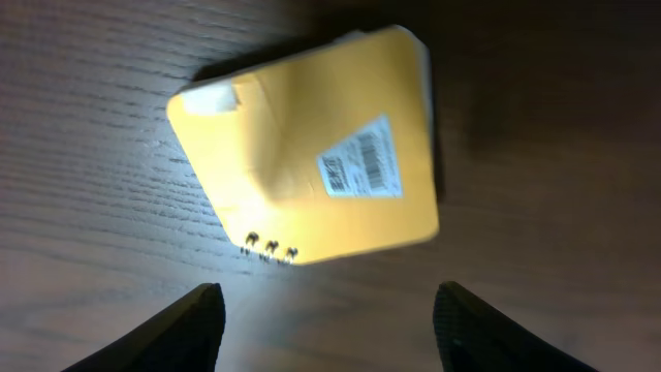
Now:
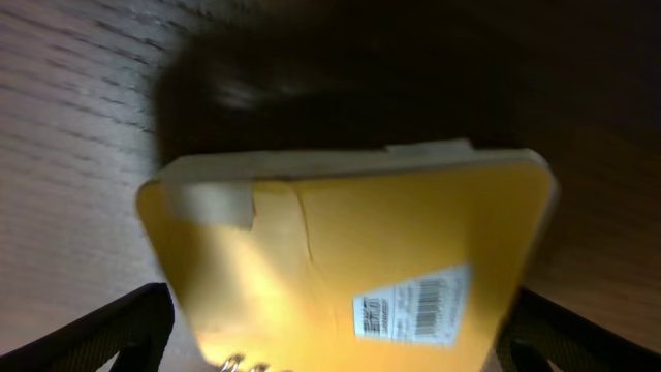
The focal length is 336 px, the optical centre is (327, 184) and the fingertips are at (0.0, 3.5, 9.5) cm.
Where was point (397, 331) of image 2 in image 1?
[356, 186]
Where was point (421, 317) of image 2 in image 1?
[369, 170]
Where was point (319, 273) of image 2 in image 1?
[288, 141]
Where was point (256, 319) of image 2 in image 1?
[253, 192]
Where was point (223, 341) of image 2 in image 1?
[239, 219]
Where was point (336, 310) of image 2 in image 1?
[307, 172]
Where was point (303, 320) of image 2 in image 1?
[287, 186]
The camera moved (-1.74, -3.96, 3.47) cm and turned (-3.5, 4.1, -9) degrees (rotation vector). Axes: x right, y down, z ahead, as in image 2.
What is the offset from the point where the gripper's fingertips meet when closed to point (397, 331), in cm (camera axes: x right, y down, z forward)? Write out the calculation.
Same point in image 1: (356, 186)
Lens distortion: small
Corrected for the turn = (356, 186) rotated by (3.5, -4.1, 9) degrees = (333, 168)
Parallax in y = 168 - 331 = -163 px
Pixels from centre = 168 - 184 = -16 px
Depth = (focal length * move down - pixels from centre * move ahead) / parallax = (336 * (-3.96) - (-16) * 3.47) / (-163) = (-1330.56 - (-55.52)) / (-163) = -1275.04 / (-163) = 7.8 cm
Right of the camera = (x - centre x) * depth / focal length = (397 - 327) * 7.8 / 336 = 1.6 cm
Down from the camera = (y - centre y) * depth / focal length = (331 - 184) * 7.8 / 336 = 3.4 cm
From the fingertips = (right, down, depth) - fingertips = (1.6, 3.4, 7.8) - (0.0, 3.5, 9.5) = (1.6, -0.1, -1.7) cm
Would the fingertips close on that exact spot? yes
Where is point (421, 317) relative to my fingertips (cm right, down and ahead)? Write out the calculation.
Same point in image 1: (369, 170)
Lens distortion: small
Corrected for the turn = (369, 170) rotated by (3.5, -4.1, 9) degrees = (348, 154)
Parallax in y = 154 - 317 = -163 px
Pixels from centre = 154 - 184 = -30 px
Depth = (focal length * move down - pixels from centre * move ahead) / parallax = (336 * (-3.96) - (-30) * 3.47) / (-163) = (-1330.56 - (-104.1)) / (-163) = -1226.46 / (-163) = 7.5 cm
Right of the camera = (x - centre x) * depth / focal length = (421 - 327) * 7.5 / 336 = 2.1 cm
Down from the camera = (y - centre y) * depth / focal length = (317 - 184) * 7.5 / 336 = 3.0 cm
From the fingertips = (right, down, depth) - fingertips = (2.1, 3.0, 7.5) - (0.0, 3.5, 9.5) = (2.1, -0.5, -2.0) cm
Would the fingertips close on that exact spot? maybe
